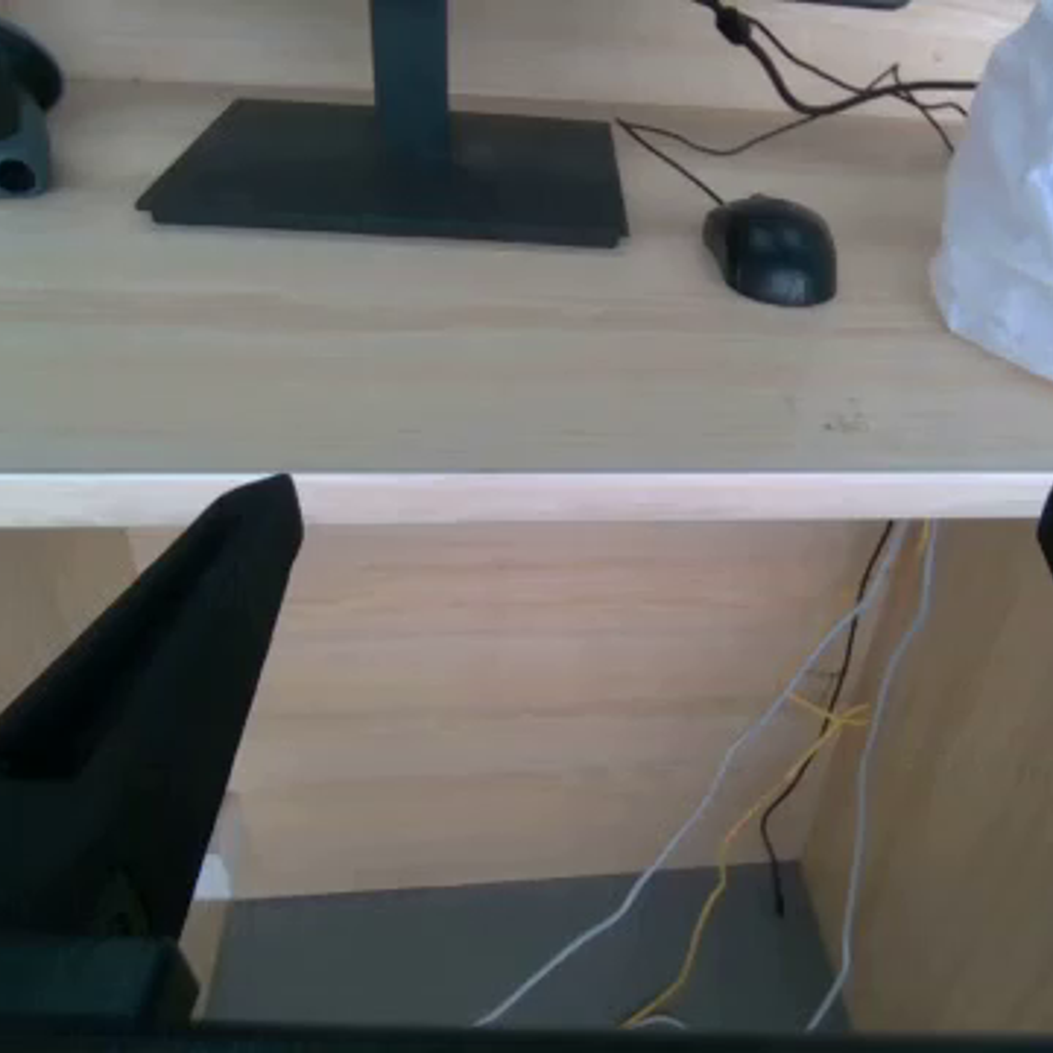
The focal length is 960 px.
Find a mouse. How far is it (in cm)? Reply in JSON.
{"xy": [767, 235], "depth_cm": 43.7}
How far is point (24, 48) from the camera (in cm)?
52.2
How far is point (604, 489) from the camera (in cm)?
30.8
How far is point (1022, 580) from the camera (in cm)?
80.3
